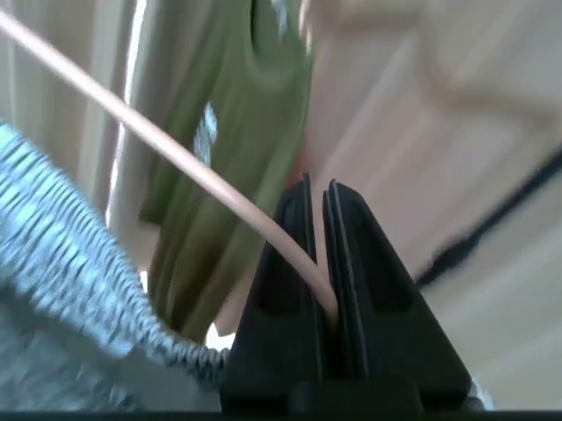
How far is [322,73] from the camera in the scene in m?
0.589

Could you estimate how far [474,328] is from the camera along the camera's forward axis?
847mm

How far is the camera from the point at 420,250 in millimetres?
760

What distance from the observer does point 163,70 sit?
626mm

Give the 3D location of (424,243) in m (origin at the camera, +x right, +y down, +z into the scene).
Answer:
(0.284, 0.066, 0.745)

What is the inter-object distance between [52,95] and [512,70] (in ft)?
2.650

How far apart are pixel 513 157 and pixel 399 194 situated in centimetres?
18.9

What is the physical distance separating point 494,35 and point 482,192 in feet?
0.856

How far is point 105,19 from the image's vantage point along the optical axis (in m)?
0.602

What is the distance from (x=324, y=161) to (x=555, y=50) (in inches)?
14.49

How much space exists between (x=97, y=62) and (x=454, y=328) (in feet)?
2.936

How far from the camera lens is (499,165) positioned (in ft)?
1.957

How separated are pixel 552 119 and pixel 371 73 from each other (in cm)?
26.7

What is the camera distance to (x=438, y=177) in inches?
25.07

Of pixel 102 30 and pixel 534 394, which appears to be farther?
pixel 534 394

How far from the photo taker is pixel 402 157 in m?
0.636

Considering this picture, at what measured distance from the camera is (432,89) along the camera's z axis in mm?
551

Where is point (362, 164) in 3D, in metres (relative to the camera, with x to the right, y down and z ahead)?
(0.143, -0.082, 0.669)

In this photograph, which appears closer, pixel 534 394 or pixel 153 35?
pixel 153 35

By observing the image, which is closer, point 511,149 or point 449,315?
point 511,149

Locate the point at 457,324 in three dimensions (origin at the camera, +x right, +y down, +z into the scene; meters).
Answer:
(0.399, 0.259, 0.846)
